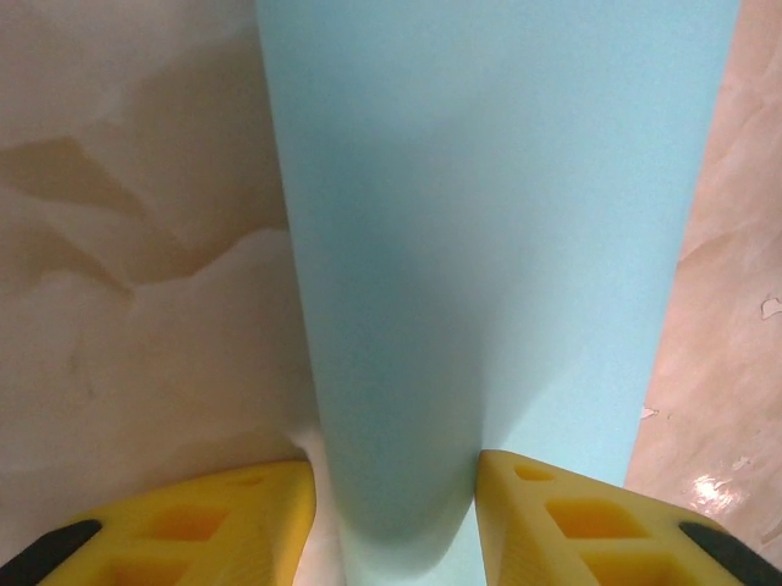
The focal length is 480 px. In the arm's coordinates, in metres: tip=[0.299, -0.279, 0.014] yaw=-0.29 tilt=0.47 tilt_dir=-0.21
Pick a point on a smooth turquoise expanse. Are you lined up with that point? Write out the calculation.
Smooth turquoise expanse: pixel (490, 159)
Where the gripper would land: (387, 472)
Error right in the image ≈ 0.015 m
Error up in the image ≈ 0.059 m
Image right, in the arm's axes = (cos(yaw), sin(yaw)) = (cos(-0.29), sin(-0.29)) = (0.958, -0.286)
Image up, in the arm's axes = (-sin(yaw), cos(yaw)) = (0.286, 0.958)
Move = error right × image right + error up × image up = 0.015 × (0.958, -0.286) + 0.059 × (0.286, 0.958) = (0.031, 0.052) m
New position = tip + move = (0.299, -0.279) + (0.031, 0.052) = (0.330, -0.227) m
Length of the move = √(0.031² + 0.052²) = 0.061 m
Lined up (within 0.02 m)? 0.061 ≥ 0.02, so no
